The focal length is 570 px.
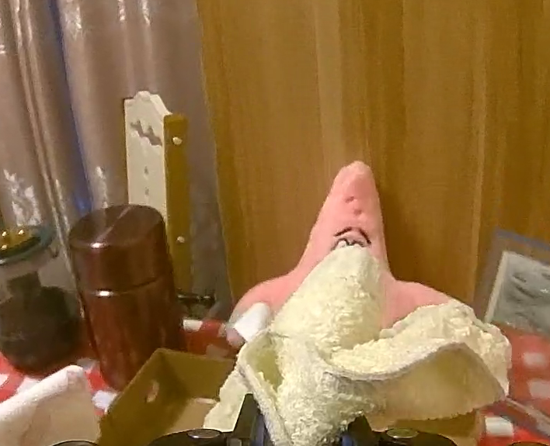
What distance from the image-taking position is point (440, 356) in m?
0.11

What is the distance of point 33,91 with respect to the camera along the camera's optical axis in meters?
1.60

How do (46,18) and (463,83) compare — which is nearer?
(463,83)

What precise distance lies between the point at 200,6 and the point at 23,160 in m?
1.39

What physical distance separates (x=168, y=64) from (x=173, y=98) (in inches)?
3.68

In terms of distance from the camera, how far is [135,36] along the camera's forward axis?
1.51m

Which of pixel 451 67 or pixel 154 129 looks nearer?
pixel 451 67

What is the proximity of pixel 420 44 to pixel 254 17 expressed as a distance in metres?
0.17

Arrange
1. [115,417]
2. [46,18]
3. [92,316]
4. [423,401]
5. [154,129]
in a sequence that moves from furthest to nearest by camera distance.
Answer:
[46,18] → [154,129] → [92,316] → [115,417] → [423,401]

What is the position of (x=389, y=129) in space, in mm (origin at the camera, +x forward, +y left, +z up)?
(598, -119, 99)

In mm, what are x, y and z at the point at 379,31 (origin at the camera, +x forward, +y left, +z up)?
(559, -103, 195)

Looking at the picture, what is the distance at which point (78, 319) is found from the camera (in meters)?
0.70

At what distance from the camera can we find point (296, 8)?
57.2cm

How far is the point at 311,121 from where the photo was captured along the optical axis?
0.62 m

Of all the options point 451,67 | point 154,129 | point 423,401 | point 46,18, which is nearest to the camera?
point 423,401

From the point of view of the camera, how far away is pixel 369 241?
1.950 ft

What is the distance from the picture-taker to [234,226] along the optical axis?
69.5 cm

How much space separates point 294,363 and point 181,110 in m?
1.49

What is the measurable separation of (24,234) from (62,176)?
3.723 feet

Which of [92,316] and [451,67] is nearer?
[451,67]

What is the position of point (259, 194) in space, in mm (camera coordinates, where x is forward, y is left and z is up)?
(669, 18, 33)

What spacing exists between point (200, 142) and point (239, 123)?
88.8 cm

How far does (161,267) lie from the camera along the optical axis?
0.61 meters
